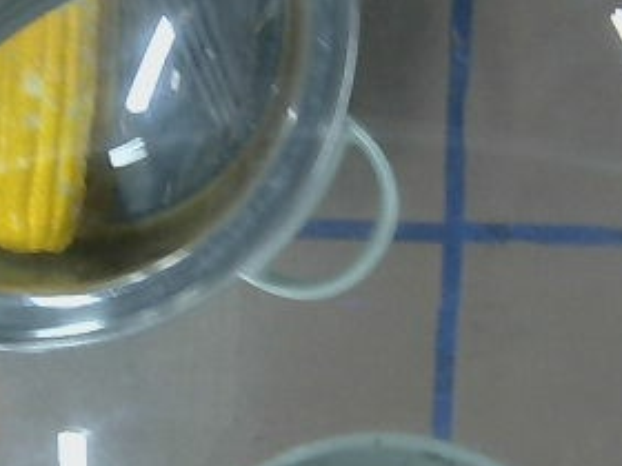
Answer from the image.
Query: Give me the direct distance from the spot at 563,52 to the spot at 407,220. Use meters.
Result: 0.11
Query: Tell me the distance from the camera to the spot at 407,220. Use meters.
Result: 0.50
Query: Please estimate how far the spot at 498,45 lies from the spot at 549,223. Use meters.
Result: 0.09
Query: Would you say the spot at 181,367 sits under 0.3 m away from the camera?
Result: no
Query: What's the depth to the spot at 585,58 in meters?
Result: 0.49
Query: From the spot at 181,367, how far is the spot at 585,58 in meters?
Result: 0.24
